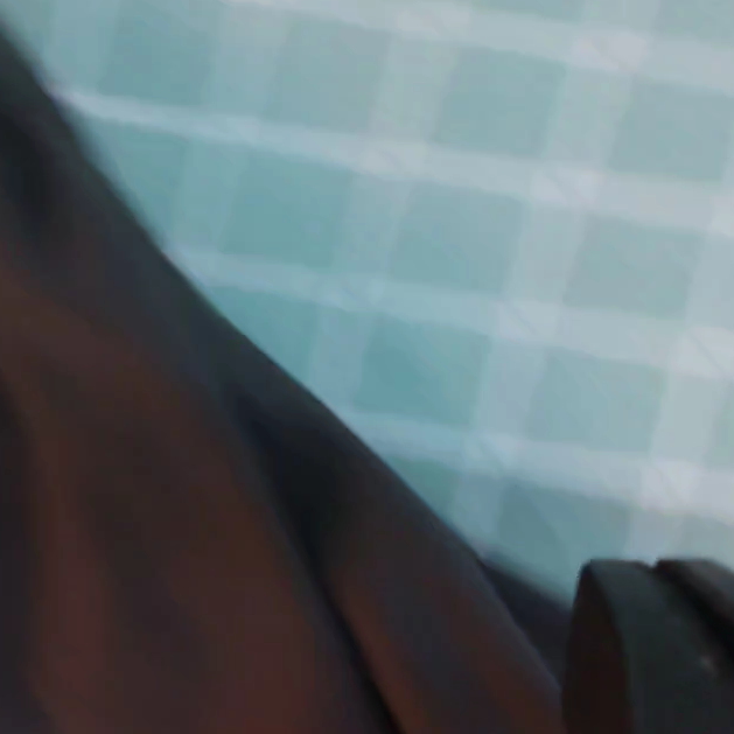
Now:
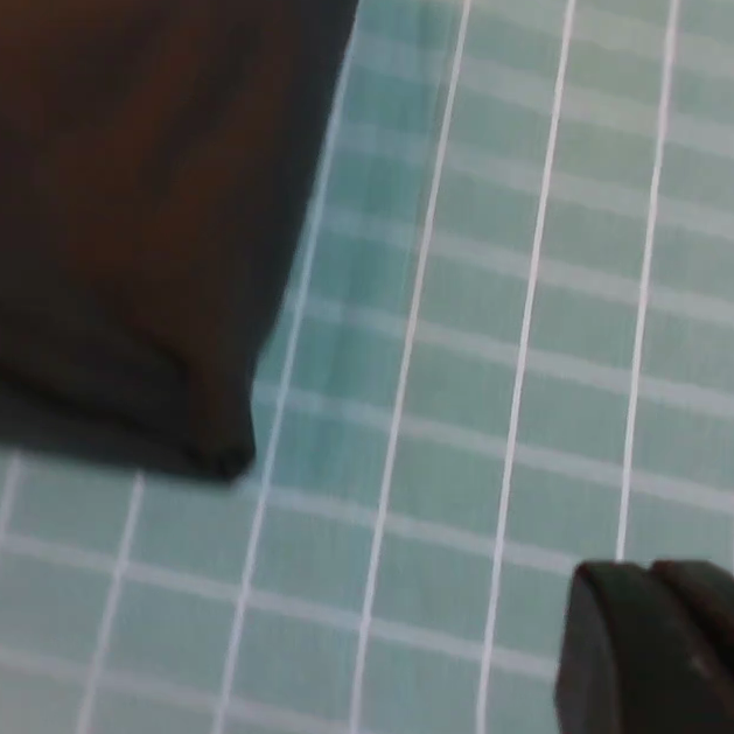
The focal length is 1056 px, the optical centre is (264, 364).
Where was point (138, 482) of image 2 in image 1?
out of view
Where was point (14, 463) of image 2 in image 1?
out of view
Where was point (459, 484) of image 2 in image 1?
out of view
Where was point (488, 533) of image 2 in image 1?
out of view
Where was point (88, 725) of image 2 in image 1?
out of view
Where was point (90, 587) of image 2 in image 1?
out of view
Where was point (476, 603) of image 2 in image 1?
out of view
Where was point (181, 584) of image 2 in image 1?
out of view
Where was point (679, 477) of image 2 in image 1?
out of view
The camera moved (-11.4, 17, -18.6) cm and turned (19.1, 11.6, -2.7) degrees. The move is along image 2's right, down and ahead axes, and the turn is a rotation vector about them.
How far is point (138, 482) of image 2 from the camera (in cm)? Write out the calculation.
In image 1: out of view, so can't triangulate
Depth by eye ≈ 40.3 cm
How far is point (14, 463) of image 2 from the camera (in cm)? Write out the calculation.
In image 1: out of view, so can't triangulate
Depth by eye ≈ 40.6 cm
